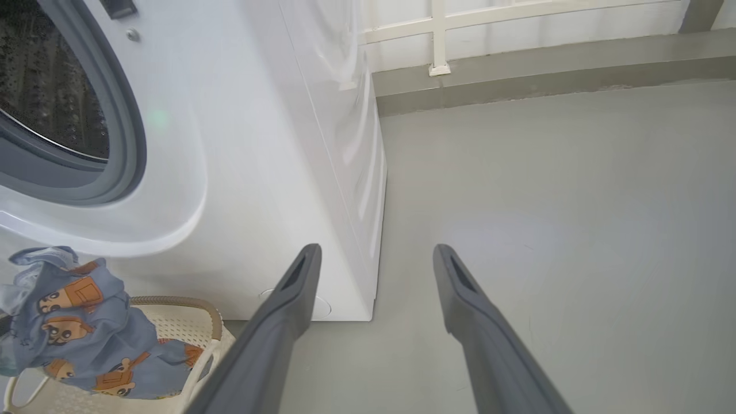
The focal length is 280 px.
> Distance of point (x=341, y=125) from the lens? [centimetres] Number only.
33.8
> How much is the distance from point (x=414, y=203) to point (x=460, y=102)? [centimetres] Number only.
45.6
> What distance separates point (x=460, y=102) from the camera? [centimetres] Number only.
89.1
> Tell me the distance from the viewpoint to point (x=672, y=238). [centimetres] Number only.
43.4
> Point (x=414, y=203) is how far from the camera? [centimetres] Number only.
63.0
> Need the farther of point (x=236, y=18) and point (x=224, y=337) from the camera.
point (x=224, y=337)
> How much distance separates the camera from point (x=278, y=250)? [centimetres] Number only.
31.9
